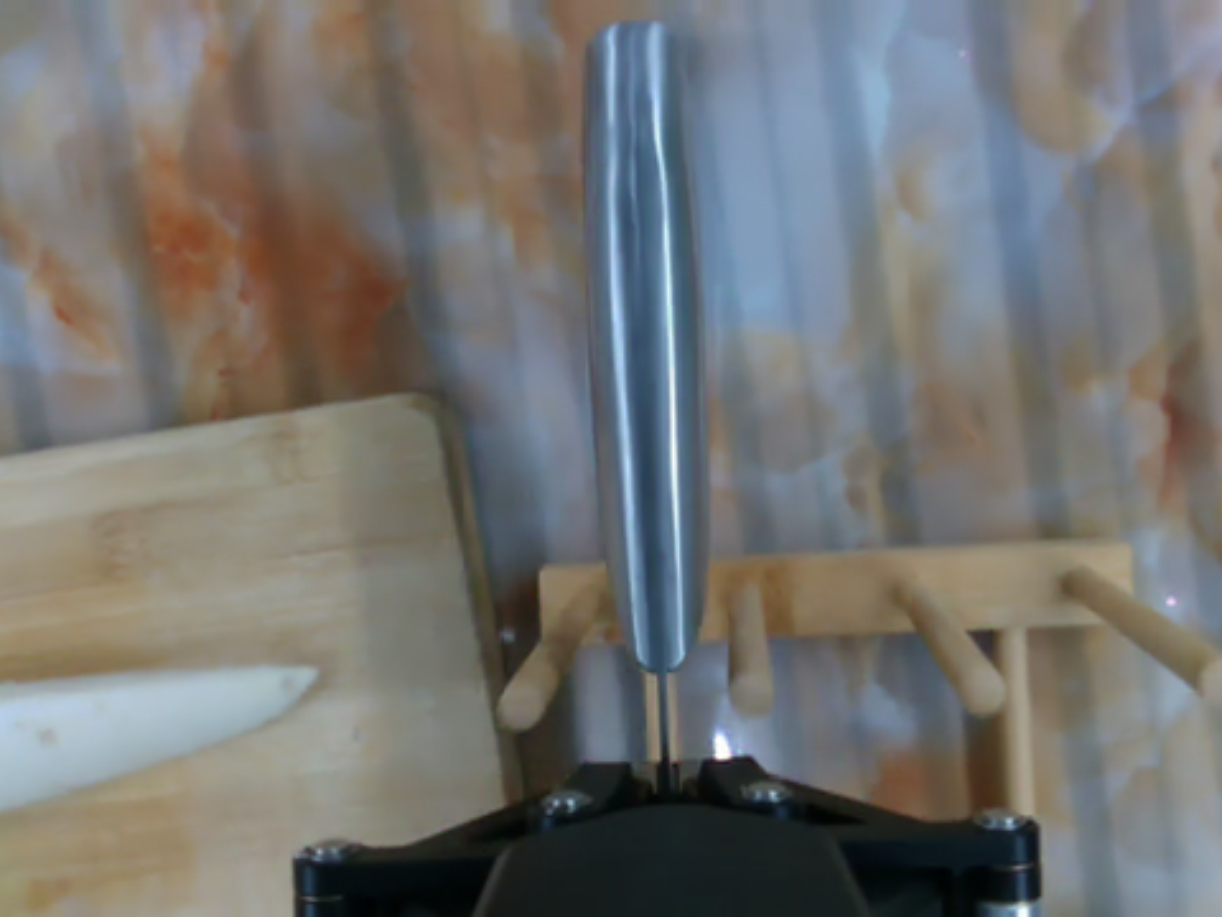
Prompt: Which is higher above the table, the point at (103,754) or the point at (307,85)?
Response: the point at (103,754)

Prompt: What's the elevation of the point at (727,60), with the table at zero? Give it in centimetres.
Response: 0.0 cm

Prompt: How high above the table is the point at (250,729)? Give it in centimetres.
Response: 2.3 cm

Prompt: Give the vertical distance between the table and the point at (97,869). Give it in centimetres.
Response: 1.9 cm

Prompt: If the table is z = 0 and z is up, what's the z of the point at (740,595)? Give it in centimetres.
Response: 1.7 cm

